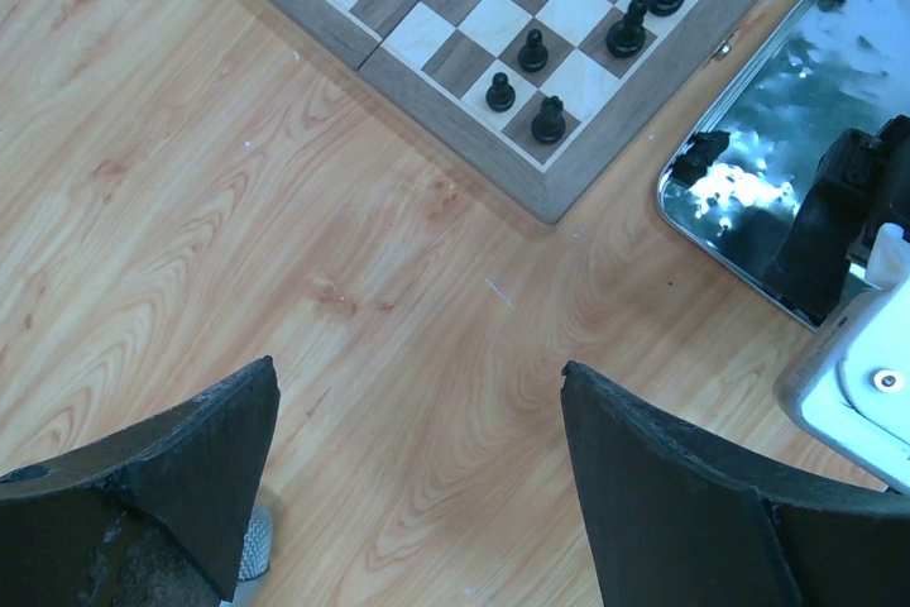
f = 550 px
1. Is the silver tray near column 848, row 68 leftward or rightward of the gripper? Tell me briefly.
Right!
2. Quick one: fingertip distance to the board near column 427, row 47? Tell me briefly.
228 mm from the fingertips.
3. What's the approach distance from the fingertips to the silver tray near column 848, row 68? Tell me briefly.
Roughly 202 mm ahead of the tips.
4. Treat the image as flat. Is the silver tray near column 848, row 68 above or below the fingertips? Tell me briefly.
The silver tray near column 848, row 68 appears above the fingertips in the image.
